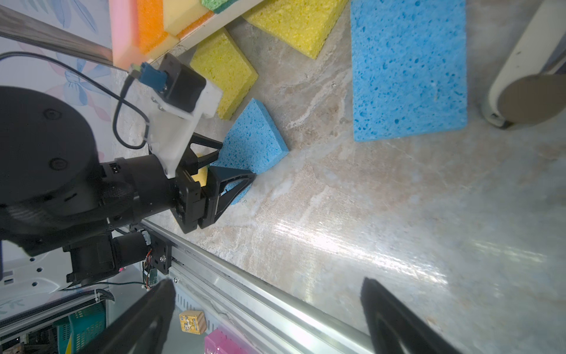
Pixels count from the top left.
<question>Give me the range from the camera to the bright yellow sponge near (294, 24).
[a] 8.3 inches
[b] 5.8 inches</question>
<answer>[a] 8.3 inches</answer>
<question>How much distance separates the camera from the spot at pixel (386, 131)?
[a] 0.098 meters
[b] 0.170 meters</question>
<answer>[b] 0.170 meters</answer>
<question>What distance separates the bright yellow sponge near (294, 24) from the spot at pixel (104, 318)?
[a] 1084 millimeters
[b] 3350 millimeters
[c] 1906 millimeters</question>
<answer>[a] 1084 millimeters</answer>
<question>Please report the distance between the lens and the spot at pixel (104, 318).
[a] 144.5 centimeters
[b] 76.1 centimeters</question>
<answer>[b] 76.1 centimeters</answer>
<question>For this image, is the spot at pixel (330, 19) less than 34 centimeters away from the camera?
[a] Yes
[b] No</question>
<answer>[a] Yes</answer>
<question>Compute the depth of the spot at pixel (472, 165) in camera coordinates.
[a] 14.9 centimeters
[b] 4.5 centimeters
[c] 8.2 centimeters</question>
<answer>[a] 14.9 centimeters</answer>
